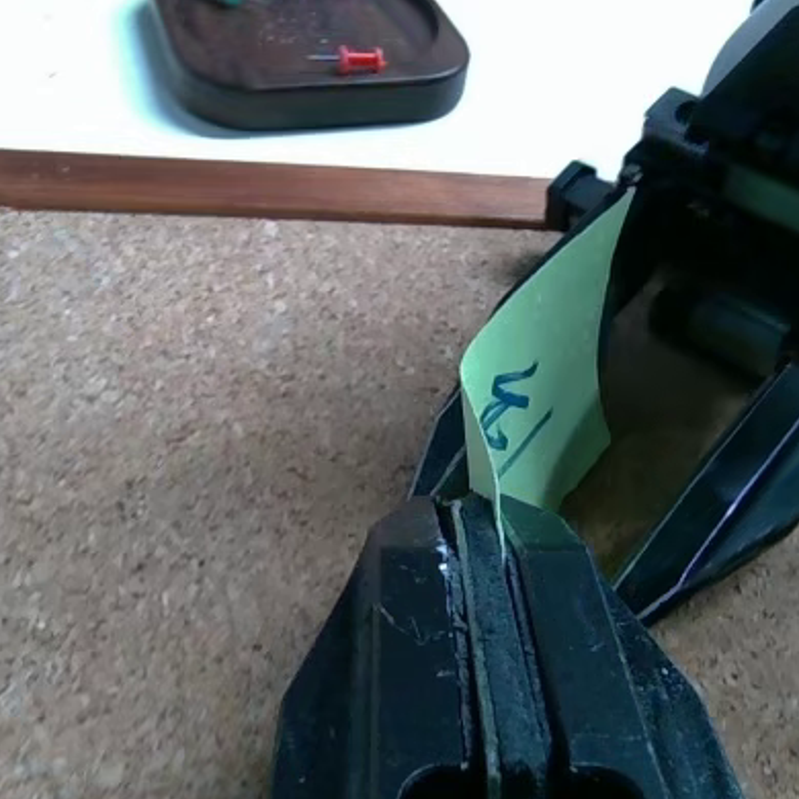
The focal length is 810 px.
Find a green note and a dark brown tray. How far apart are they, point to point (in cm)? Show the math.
Green note: at (533, 418), depth ≈ 11.7 cm
Dark brown tray: at (238, 66), depth ≈ 21.9 cm
Gap across the image ≈ 11.8 cm
Depth gap = 21.9 − 11.7 = 10.2 cm
Total distance = √(gap across the image² + depth gap²) = √(11.8² + 10.2²) = 15.6 cm
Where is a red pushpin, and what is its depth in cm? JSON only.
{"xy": [347, 60], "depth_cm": 22.3}
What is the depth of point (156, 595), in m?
0.124
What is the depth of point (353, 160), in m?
0.214
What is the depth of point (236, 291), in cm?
16.7
